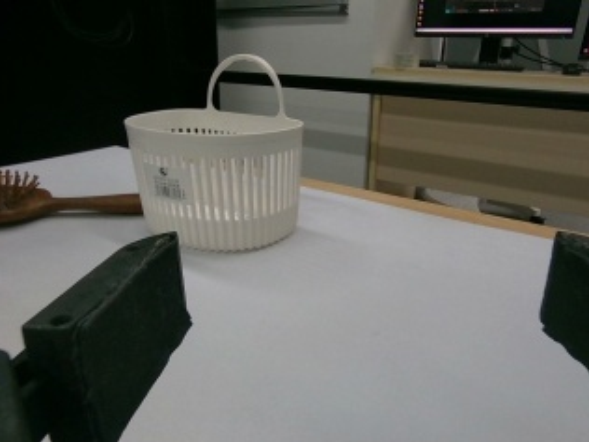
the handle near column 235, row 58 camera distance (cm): 38
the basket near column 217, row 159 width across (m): 0.14
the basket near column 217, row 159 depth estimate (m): 0.31
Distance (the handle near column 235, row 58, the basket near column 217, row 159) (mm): 131
